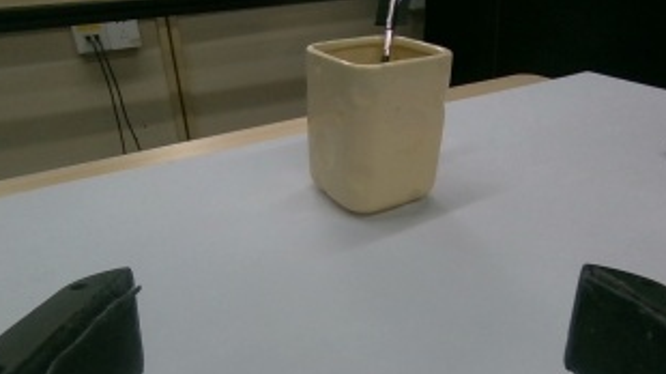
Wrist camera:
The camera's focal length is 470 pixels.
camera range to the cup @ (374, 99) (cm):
29.1
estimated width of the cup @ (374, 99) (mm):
97
